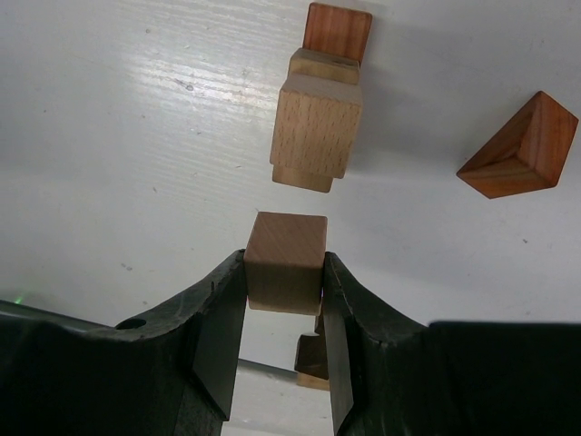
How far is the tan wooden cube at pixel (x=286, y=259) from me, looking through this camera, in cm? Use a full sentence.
The tan wooden cube at pixel (x=286, y=259) is at a depth of 13.0 cm.
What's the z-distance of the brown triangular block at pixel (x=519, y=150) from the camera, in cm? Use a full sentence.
From the look of it, the brown triangular block at pixel (x=519, y=150) is 17.3 cm from the camera.
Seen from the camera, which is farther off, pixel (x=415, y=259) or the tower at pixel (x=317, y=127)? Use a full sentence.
For pixel (x=415, y=259) versus the tower at pixel (x=317, y=127), the deeper object is pixel (x=415, y=259).
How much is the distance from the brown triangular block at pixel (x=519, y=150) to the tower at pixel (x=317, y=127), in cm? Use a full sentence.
The tower at pixel (x=317, y=127) lies at a distance from the brown triangular block at pixel (x=519, y=150) of about 11.1 cm.
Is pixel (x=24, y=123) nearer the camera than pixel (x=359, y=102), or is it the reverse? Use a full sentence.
Comparing how far pixel (x=24, y=123) and pixel (x=359, y=102) are from the camera, the nearer is pixel (x=359, y=102).
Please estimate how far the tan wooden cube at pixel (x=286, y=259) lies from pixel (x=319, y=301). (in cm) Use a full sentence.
The segment joining the tan wooden cube at pixel (x=286, y=259) and pixel (x=319, y=301) has a length of 2.2 cm.
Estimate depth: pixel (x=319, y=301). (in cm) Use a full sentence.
The camera sees pixel (x=319, y=301) at a depth of 13.8 cm.
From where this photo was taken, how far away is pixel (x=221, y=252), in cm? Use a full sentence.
The distance from the camera to pixel (x=221, y=252) is 26.7 cm.
